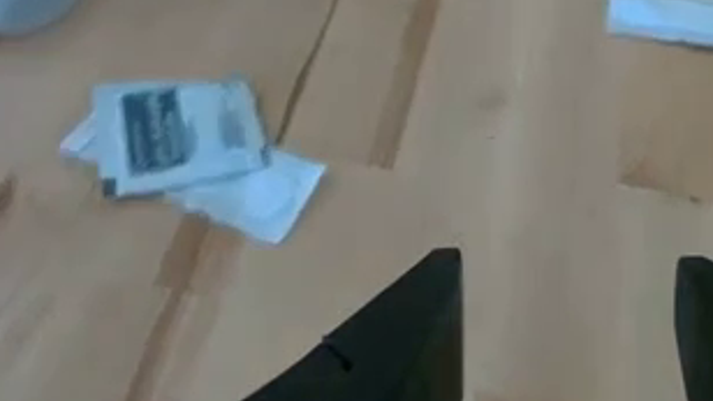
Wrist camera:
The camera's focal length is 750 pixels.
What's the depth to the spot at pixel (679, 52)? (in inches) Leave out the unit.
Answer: 12.6
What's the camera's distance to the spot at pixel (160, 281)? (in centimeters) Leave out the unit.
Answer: 26.5
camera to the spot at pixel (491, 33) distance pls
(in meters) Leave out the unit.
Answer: 0.328
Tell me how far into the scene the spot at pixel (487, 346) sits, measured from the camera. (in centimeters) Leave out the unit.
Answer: 24.8
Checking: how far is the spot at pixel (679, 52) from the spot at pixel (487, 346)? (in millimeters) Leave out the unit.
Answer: 172
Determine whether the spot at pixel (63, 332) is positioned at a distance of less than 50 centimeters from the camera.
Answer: Yep
